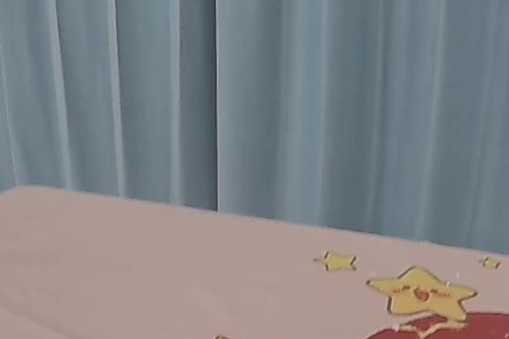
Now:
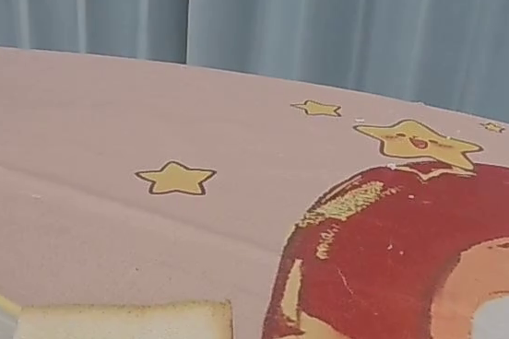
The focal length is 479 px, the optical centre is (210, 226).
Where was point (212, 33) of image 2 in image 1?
[240, 147]
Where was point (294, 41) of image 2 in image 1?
[317, 150]
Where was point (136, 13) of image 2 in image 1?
[169, 131]
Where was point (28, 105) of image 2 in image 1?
[93, 270]
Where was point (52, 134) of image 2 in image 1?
[119, 306]
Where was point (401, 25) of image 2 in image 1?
[414, 132]
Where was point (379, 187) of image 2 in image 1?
out of view
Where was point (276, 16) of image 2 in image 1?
[298, 130]
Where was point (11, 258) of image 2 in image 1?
out of view
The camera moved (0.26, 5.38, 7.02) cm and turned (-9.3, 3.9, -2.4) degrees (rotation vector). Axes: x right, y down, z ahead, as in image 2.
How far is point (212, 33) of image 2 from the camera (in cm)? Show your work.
In image 1: (240, 147)
Lens distortion: too large to triangulate
Estimated depth ≈ 89.1 cm
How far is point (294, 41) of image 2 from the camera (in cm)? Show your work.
In image 1: (317, 150)
Lens distortion: too large to triangulate
Estimated depth ≈ 85.5 cm
